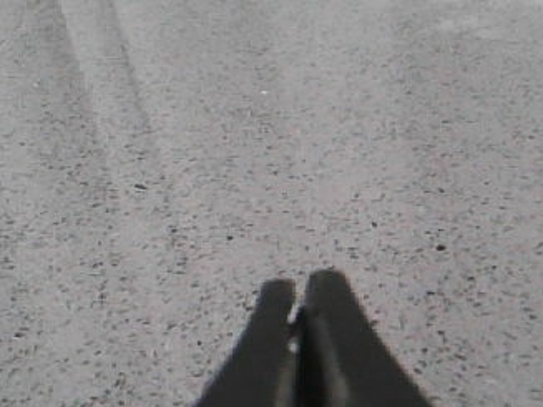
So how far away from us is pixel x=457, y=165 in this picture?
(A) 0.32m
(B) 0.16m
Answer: A
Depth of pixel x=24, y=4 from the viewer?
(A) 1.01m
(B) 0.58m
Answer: B
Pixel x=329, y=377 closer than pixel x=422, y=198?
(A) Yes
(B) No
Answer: A
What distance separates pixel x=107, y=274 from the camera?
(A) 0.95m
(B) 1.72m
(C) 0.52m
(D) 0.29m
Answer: D
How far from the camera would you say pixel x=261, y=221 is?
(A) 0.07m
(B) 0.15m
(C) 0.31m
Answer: C
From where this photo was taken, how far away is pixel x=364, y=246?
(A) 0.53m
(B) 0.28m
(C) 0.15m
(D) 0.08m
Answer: B
